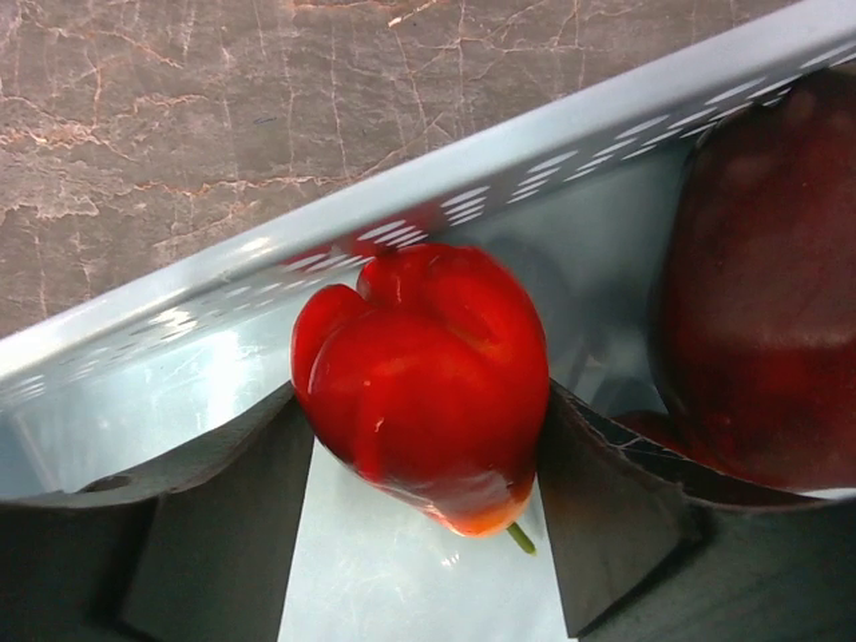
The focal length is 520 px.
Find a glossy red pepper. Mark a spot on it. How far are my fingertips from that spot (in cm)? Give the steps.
Where the fingertips would meet: pixel (421, 381), depth ≈ 14.9 cm
Glossy red pepper: pixel (420, 375), depth ≈ 10.1 cm
Forward = object depth - fingertip depth = 10.1 - 14.9 = -4.8 cm
Right of the fingertips ≈ 0.0 cm
Down from the fingertips ≈ -0.7 cm
Total distance = √(forward² + right² + down²) = √((-4.8)² + 0.0² + (-0.7)²) = 4.9 cm
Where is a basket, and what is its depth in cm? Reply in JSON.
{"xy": [155, 375], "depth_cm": 16.6}
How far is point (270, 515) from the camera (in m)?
0.106
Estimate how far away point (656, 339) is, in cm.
11.7
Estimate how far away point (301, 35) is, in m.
0.149
